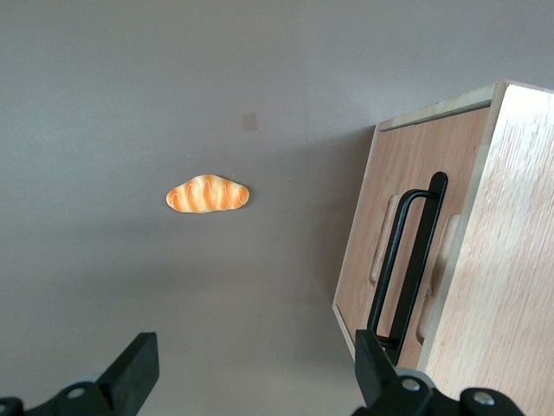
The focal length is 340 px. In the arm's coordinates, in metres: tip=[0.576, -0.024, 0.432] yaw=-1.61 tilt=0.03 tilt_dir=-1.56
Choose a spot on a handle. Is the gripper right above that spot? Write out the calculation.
Handle: pixel (393, 342)
Spot straight below the gripper: (264, 202)
Gap right in the picture ≈ 0.135 m
Gap up in the picture ≈ -0.114 m
Picture right, in the arm's axes = (cos(yaw), sin(yaw)) = (cos(-1.61), sin(-1.61)) = (-0.039, -0.999)
Picture up, in the arm's axes = (-sin(yaw), cos(yaw)) = (0.999, -0.039)
Move = gap right * picture right + gap up * picture up = 0.135 * (-0.039, -0.999) + (-0.114) * (0.999, -0.039) = (-0.119, -0.130) m
New position = tip + move = (0.576, -0.024) + (-0.119, -0.130) = (0.457, -0.154) m
Length of the move = sqrt((-0.119)^2 + (-0.130)^2) = 0.176 m
Lined up (within 0.02 m)? 0.176 >= 0.02, so no
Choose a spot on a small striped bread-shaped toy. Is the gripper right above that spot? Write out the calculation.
Small striped bread-shaped toy: pixel (209, 192)
Spot straight below the gripper: (264, 202)
Gap right in the picture ≈ -0.090 m
Gap up in the picture ≈ 0.021 m
Picture right, in the arm's axes = (cos(yaw), sin(yaw)) = (cos(-1.61), sin(-1.61)) = (-0.039, -0.999)
Picture up, in the arm's axes = (-sin(yaw), cos(yaw)) = (0.999, -0.039)
Move = gap right * picture right + gap up * picture up = -0.090 * (-0.039, -0.999) + 0.021 * (0.999, -0.039) = (0.024, 0.089) m
New position = tip + move = (0.576, -0.024) + (0.024, 0.089) = (0.600, 0.065) m
Length of the move = sqrt(0.024^2 + 0.089^2) = 0.092 m
Lined up (within 0.02 m)? 0.092 >= 0.02, so no
